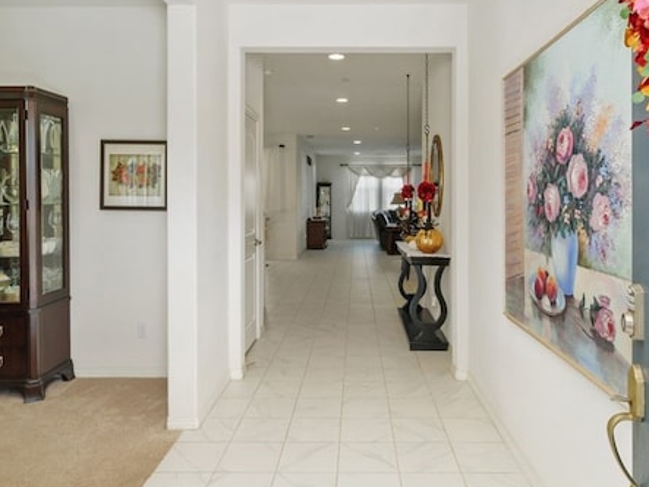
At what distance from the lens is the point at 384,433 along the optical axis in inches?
118

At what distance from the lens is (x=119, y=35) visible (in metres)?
3.86

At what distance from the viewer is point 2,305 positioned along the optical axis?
140 inches

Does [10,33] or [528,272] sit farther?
[10,33]

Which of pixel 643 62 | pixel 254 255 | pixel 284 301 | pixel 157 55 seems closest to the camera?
pixel 643 62

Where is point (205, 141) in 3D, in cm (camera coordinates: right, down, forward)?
(-70, -60, 323)

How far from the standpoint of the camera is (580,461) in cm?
188

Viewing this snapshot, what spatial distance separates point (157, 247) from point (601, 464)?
309 centimetres

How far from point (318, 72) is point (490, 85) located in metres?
3.11

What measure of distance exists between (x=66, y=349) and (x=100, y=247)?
2.49 feet

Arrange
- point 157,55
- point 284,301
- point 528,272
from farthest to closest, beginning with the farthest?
point 284,301
point 157,55
point 528,272

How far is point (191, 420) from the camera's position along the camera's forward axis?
3104 millimetres

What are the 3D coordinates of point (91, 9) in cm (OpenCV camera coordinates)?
(-164, -164, 383)

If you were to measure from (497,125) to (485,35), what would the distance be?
25.4 inches

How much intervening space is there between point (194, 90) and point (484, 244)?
74.4 inches

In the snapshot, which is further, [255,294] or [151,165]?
[255,294]

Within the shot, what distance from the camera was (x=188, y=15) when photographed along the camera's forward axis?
2977 mm

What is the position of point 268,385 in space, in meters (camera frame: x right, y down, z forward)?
(-0.38, 0.97, 3.80)

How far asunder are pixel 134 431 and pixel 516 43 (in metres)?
2.85

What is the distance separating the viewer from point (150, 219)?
392 centimetres

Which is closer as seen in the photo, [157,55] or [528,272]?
[528,272]

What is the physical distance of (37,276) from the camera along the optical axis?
359 cm

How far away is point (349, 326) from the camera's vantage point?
5.55 m
